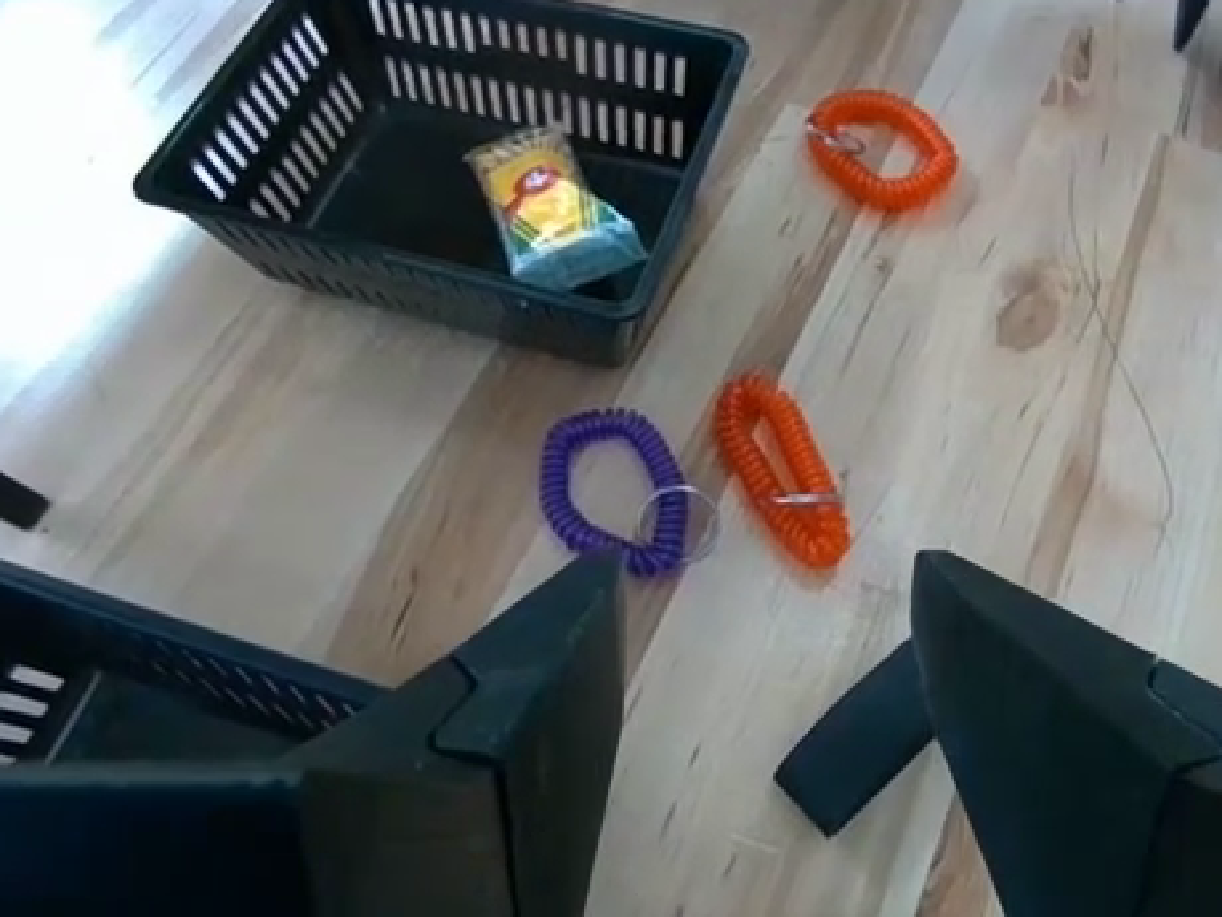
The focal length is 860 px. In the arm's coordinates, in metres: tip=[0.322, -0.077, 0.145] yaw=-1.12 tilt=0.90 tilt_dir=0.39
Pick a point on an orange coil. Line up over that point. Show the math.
Orange coil: at (779, 466)
Where the gripper would land: (685, 785)
Error right in the picture ≈ 0.026 m
Error up in the picture ≈ 0.088 m
Picture right, in the arm's axes = (cos(yaw), sin(yaw)) = (cos(-1.12), sin(-1.12)) = (0.436, -0.900)
Picture up, in the arm's axes = (-sin(yaw), cos(yaw)) = (0.900, 0.436)
Move = error right × picture right + error up × picture up = 0.026 × (0.436, -0.900) + 0.088 × (0.900, 0.436) = (0.091, 0.015) m
Goal = tip + move = (0.322, -0.077) + (0.091, 0.015) = (0.413, -0.062) m
Distance to move = √(0.091² + 0.015²) = 0.092 m
Lined up before moving (within 0.02 m)? 0.092 ≥ 0.02, so no
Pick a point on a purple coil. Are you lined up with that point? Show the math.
Purple coil: at (614, 487)
Where the gripper would land: (685, 785)
Error right in the picture ≈ -0.022 m
Error up in the picture ≈ 0.083 m
Picture right, in the arm's axes = (cos(yaw), sin(yaw)) = (cos(-1.12), sin(-1.12)) = (0.436, -0.900)
Picture up, in the arm's axes = (-sin(yaw), cos(yaw)) = (0.900, 0.436)
Move = error right × picture right + error up × picture up = -0.022 × (0.436, -0.900) + 0.083 × (0.900, 0.436) = (0.065, 0.056) m
Goal = tip + move = (0.322, -0.077) + (0.065, 0.056) = (0.387, -0.021) m
Distance to move = √(0.065² + 0.056²) = 0.086 m
Lined up (within 0.02 m)? 0.086 ≥ 0.02, so no
